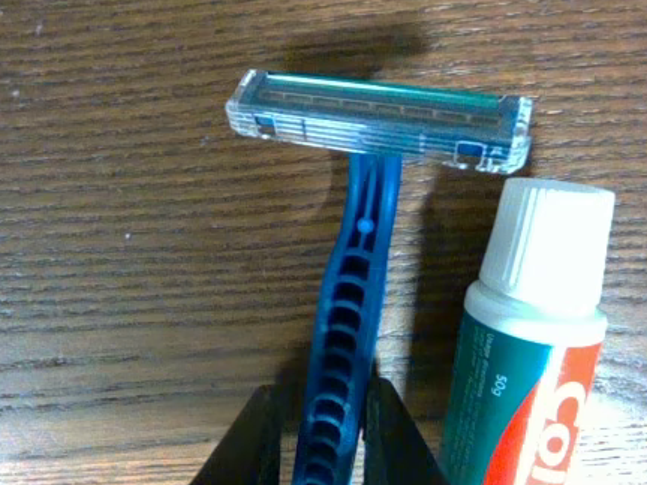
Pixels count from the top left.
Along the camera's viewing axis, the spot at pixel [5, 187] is 8.6 cm out.
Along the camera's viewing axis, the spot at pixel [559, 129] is 9.0 cm out.
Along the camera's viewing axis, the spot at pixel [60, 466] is 10.0 cm out.
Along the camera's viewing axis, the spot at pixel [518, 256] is 7.8 cm out.
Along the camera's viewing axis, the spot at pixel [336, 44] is 8.4 cm out.
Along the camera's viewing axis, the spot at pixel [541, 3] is 8.5 cm out.
